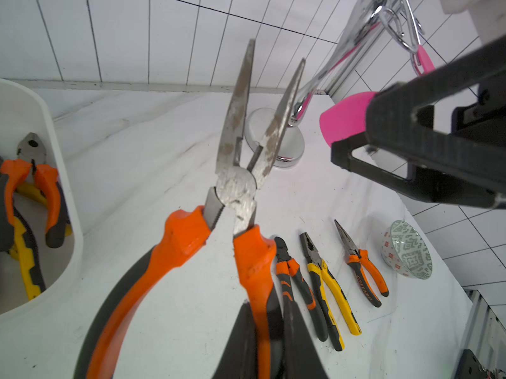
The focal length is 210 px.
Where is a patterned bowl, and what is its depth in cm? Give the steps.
Location: (412, 259)
Edge pixels: (385, 232), (431, 272)
Size in the image = √((431 − 385)² + (272 − 232)²) = 61 px
Actual size ≈ 12.7 cm
Distance from the camera = focal length × actual size ÷ size in the image = 210 × 12.7 ÷ 61 = 43.7 cm
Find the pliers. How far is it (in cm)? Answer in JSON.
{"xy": [360, 261], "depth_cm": 41.4}
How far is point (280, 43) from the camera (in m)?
0.52
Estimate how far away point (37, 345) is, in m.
0.20
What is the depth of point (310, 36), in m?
0.55
